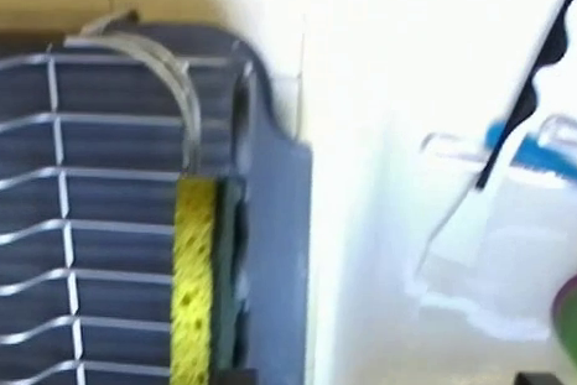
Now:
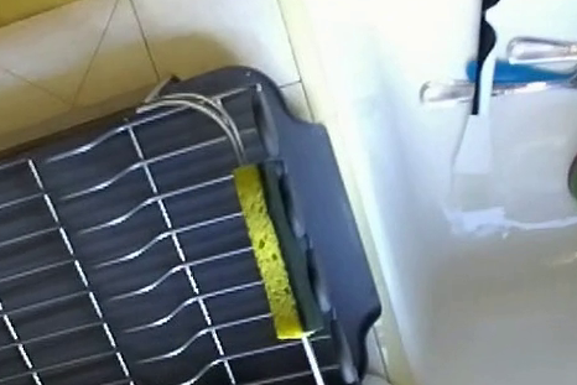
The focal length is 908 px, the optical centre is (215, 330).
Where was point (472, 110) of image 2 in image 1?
[477, 183]
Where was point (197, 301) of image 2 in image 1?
[71, 324]
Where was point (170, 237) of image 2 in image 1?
[61, 228]
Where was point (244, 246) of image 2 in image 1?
[157, 274]
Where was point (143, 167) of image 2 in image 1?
[52, 123]
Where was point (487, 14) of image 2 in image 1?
[537, 73]
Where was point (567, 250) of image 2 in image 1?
hidden
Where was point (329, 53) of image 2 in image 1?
[347, 56]
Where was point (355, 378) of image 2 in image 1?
out of view
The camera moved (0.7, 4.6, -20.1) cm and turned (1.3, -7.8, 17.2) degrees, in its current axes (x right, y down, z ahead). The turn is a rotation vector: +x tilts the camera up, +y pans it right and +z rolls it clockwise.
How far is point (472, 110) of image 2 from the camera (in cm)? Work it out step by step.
Match in image 1: (477, 183)
Lens distortion: small
With the camera's turn undone = (477, 183) rotated by (-1.3, 7.8, -17.2) degrees = (558, 105)
Disparity in x = 558 - 472 = 86 px
Pixels from centre = 558 - 215 = 343 px
Depth = (focal length × move right - pixels from centre × move ahead) / disparity = (908 × 0.7 - 343 × (-20.1)) / 86 = (635.6 - (-6894.3)) / 86 = 7529.9 / 86 = 87.6 cm
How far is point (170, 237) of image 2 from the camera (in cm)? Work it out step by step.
Match in image 1: (61, 228)
Lens distortion: small
With the camera's turn undone = (61, 228) rotated by (-1.3, 7.8, -17.2) degrees = (165, 281)
Disparity in y = 281 - 237 = 44 px
Pixels from centre = 281 - 330 = -49 px
Depth = (focal length × move down - pixels from centre × move ahead) / disparity = (908 × 4.6 - (-49) × (-20.1)) / 44 = (4176.8 - 984.9) / 44 = 3191.9 / 44 = 72.5 cm
